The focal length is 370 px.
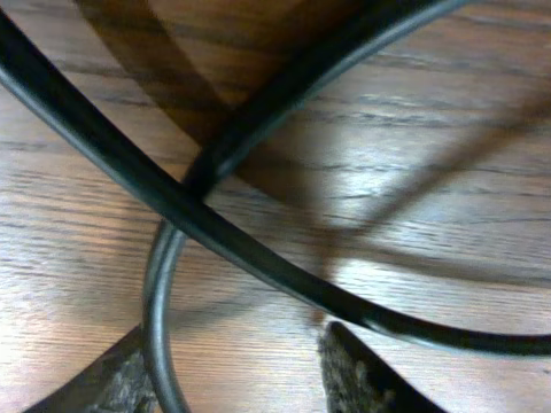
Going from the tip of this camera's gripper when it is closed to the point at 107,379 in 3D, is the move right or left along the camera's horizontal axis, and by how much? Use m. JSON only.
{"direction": "left", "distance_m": 0.021}

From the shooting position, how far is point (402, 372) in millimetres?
126

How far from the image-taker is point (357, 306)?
3.11 inches

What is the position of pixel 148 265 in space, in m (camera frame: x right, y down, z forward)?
(-0.025, 0.012, 0.071)

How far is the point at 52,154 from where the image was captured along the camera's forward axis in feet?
0.194

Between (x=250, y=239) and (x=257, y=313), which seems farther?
(x=257, y=313)

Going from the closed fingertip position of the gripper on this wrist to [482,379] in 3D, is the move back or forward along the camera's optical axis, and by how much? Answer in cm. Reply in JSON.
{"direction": "forward", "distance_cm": 4.2}

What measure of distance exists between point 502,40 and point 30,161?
7.5cm

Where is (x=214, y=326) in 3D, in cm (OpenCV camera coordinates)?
(-1.6, 3.2, 9.8)

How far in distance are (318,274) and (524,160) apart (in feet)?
0.150

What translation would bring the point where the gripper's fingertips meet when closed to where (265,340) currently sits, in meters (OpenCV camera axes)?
(0.005, 0.004, 0.010)

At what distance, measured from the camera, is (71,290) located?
83 mm

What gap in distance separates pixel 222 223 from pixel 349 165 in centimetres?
2.5

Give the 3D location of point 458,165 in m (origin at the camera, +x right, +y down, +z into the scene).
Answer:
(0.033, -0.007, 0.070)

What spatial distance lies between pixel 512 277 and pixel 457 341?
0.075ft

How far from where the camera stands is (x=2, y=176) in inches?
2.39

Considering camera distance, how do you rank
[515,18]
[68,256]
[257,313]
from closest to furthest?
[515,18]
[68,256]
[257,313]

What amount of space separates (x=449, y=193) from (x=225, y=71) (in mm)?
49

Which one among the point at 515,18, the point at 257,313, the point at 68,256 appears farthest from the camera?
the point at 257,313

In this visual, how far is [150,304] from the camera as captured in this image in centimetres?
7.4

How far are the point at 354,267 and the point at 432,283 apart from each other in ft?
0.073

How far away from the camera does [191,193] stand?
5.9cm

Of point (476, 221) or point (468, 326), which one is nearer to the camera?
point (476, 221)

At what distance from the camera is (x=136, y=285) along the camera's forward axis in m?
0.084

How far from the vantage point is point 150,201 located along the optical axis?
5.5 centimetres

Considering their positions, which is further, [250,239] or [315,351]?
[315,351]

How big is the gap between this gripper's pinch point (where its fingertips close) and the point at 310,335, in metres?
0.021
